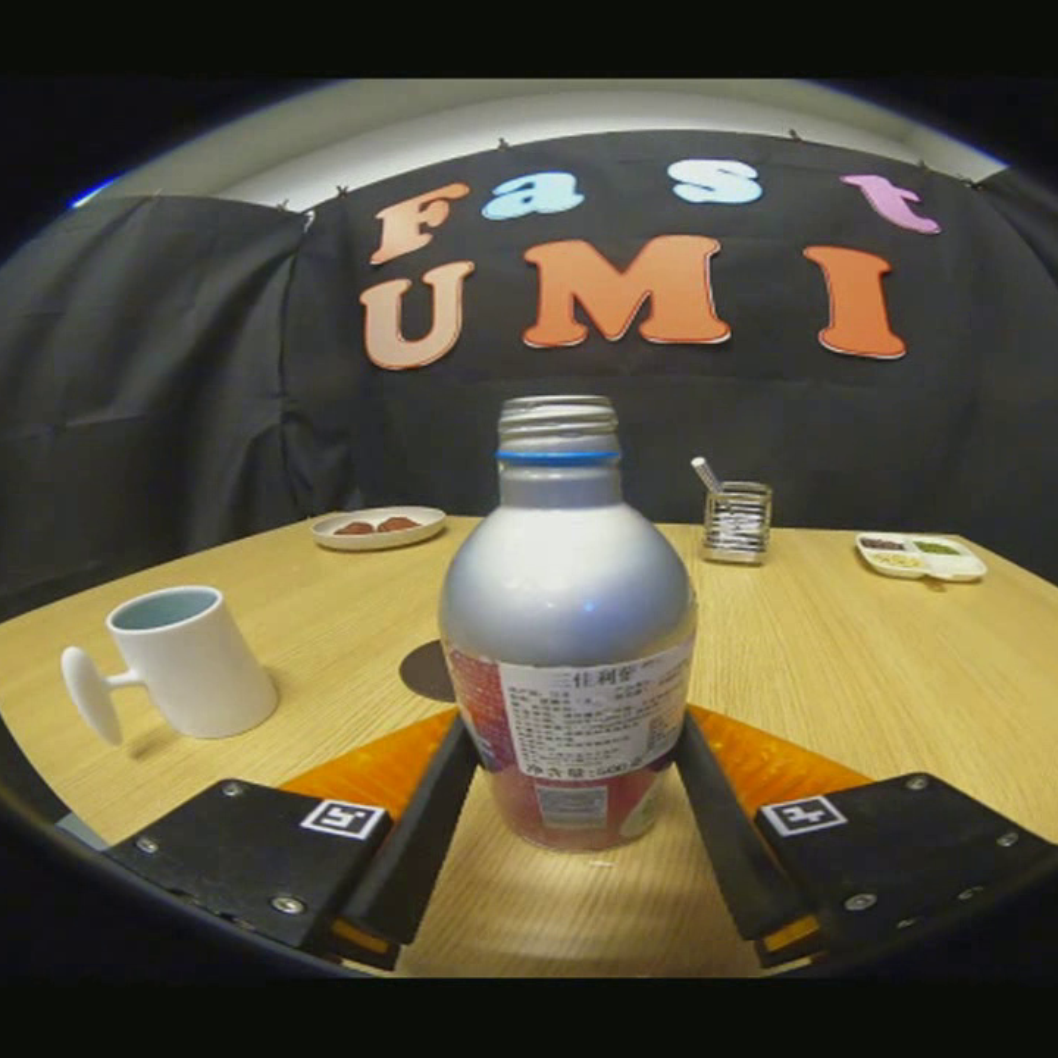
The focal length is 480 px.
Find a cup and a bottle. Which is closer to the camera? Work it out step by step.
Cup: at (185, 651), depth ≈ 18.3 cm
Bottle: at (570, 604), depth ≈ 9.9 cm
Comparison: 9.9 < 18.3
Closer: bottle
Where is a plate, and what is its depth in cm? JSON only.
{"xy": [354, 541], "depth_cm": 63.2}
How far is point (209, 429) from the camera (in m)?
0.820
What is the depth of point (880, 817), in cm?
6.4
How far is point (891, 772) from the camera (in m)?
0.173
